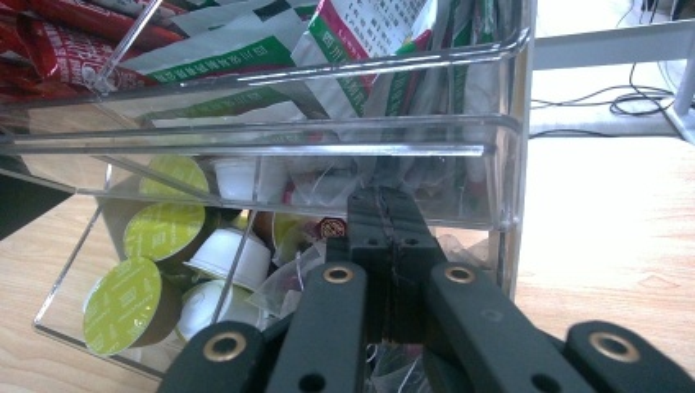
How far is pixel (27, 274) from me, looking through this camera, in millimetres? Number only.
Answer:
404
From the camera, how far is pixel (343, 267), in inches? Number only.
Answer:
2.9
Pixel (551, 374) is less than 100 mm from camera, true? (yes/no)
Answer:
yes
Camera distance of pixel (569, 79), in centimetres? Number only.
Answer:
209.8
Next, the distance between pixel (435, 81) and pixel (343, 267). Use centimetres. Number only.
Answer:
6.9
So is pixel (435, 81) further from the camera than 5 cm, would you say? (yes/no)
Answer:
yes
